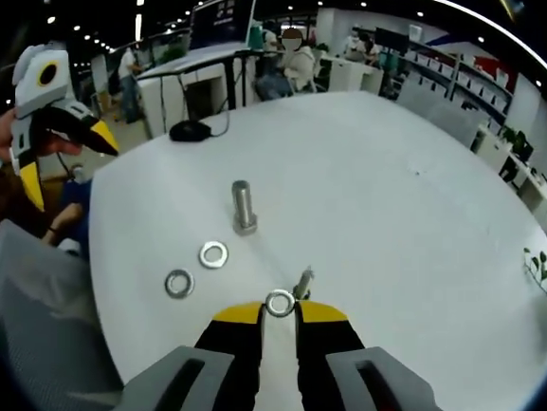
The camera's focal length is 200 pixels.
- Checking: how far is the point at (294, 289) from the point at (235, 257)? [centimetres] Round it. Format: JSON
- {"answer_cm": 8}
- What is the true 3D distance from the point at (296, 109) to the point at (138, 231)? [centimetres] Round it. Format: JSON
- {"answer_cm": 52}
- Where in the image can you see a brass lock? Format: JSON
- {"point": null}
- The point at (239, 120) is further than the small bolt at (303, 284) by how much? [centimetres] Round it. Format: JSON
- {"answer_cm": 33}
